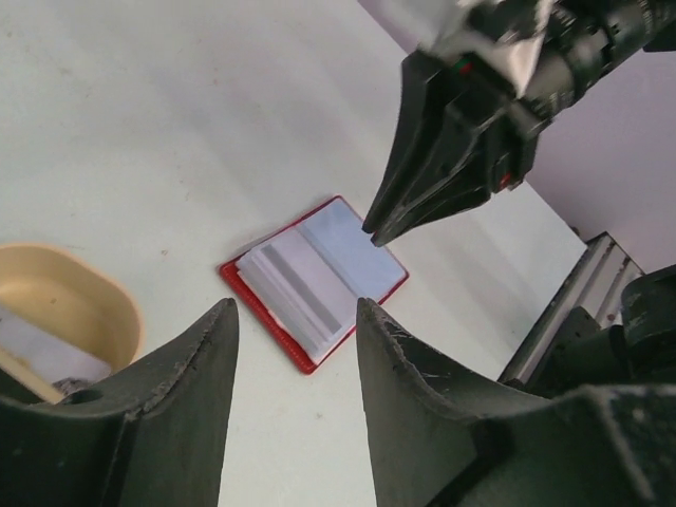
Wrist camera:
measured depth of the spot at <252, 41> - 52.1 cm
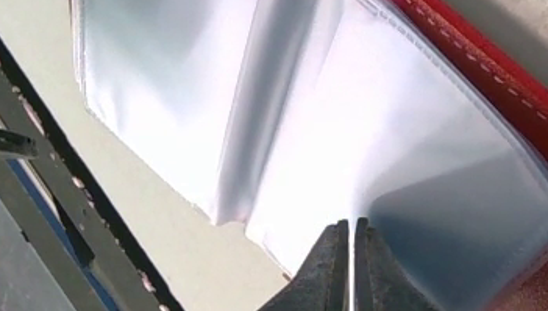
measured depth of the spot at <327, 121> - 14.1 cm
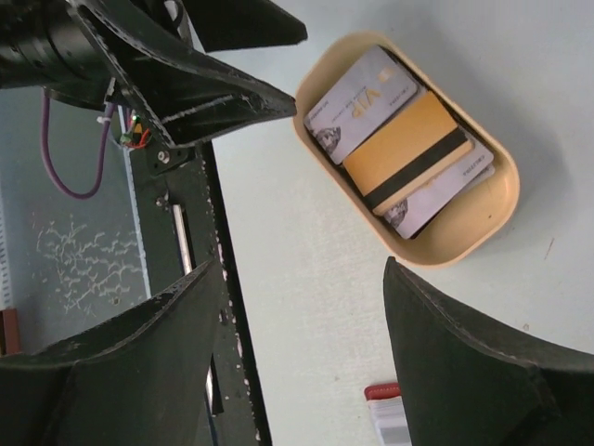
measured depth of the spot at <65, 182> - 58.5 cm
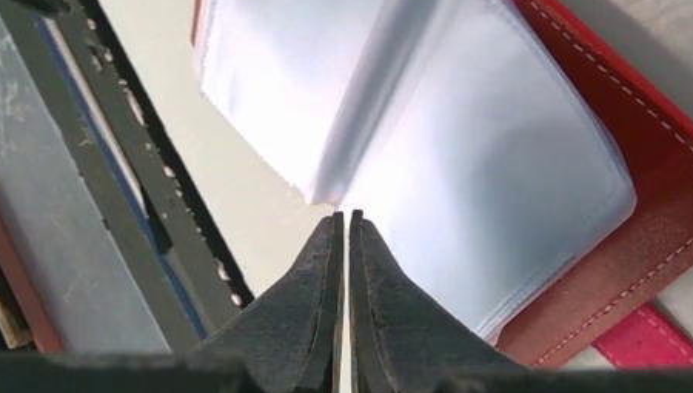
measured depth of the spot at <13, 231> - 66.1 cm
